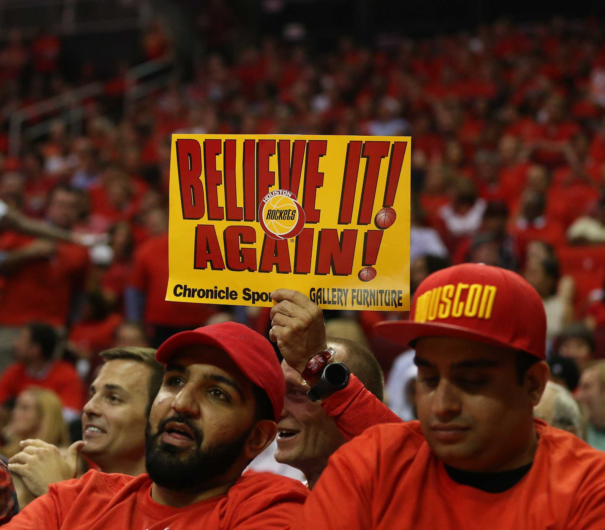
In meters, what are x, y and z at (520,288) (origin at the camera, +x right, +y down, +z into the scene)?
(0.42, 0.05, 1.63)

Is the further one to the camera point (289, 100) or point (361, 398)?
point (289, 100)

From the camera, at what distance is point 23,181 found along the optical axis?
442 inches

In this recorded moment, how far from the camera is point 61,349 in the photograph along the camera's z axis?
5879 mm

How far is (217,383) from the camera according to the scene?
6.50ft

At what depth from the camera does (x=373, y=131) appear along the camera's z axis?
10.4 meters

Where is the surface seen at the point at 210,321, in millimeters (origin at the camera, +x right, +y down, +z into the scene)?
(-634, 390, 5793)

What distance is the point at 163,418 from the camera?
1969 mm

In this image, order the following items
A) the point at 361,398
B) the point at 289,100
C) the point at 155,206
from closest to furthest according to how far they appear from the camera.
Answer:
the point at 361,398, the point at 155,206, the point at 289,100

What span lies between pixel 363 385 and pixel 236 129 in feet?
33.9

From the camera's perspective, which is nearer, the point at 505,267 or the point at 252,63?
the point at 505,267

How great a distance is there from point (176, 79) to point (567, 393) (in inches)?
529

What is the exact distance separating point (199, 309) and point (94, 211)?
4214mm

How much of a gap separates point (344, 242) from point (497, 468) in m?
0.79

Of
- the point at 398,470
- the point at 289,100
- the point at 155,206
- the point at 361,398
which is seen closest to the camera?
the point at 398,470

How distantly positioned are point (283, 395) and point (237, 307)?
14.7 ft

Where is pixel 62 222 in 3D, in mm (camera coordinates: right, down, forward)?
(-1914, -339, 6676)

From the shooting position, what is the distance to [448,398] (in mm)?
1578

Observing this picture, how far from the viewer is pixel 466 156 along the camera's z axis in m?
9.55

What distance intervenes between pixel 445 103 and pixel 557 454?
914cm

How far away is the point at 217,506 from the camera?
1.89 m

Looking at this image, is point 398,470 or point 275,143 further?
point 275,143

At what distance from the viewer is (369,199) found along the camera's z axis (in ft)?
7.27
